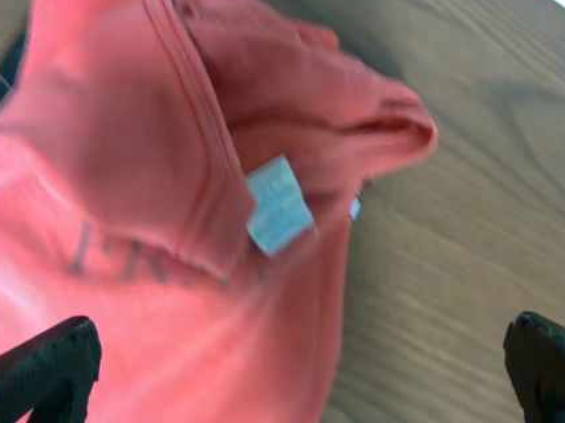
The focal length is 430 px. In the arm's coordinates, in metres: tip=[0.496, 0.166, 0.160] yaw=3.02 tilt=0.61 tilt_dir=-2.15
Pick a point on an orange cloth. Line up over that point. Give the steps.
Orange cloth: pixel (84, 218)
Going straight down, the gripper lands at: (233, 276)
Offset right in the picture ~ -0.059 m
Offset up in the picture ~ 0.026 m
Picture right, in the arm's axes = (cos(yaw), sin(yaw)) = (cos(3.02), sin(3.02)) = (-0.993, 0.121)
Picture up, in the arm's axes = (-sin(yaw), cos(yaw)) = (-0.121, -0.993)
Move = offset right * picture right + offset up * picture up = -0.059 * (-0.993, 0.121) + 0.026 * (-0.121, -0.993) = (0.055, -0.033) m
Target = tip + move = (0.496, 0.166) + (0.055, -0.033) = (0.551, 0.133) m
Distance to move = sqrt(0.055**2 + (-0.033)**2) = 0.064 m
Lined up already (within 0.02 m)? 0.064 >= 0.02, so no
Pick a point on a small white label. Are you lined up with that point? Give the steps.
Small white label: pixel (281, 219)
Going straight down, the gripper lands at: (233, 276)
Offset right in the picture ~ 0.023 m
Offset up in the picture ~ 0.026 m
Picture right, in the arm's axes = (cos(yaw), sin(yaw)) = (cos(3.02), sin(3.02)) = (-0.993, 0.121)
Picture up, in the arm's axes = (-sin(yaw), cos(yaw)) = (-0.121, -0.993)
Move = offset right * picture right + offset up * picture up = 0.023 * (-0.993, 0.121) + 0.026 * (-0.121, -0.993) = (-0.026, -0.023) m
Target = tip + move = (0.496, 0.166) + (-0.026, -0.023) = (0.470, 0.143) m
Distance to move = sqrt((-0.026)**2 + (-0.023)**2) = 0.035 m
Lined up (within 0.02 m)? 0.035 >= 0.02, so no
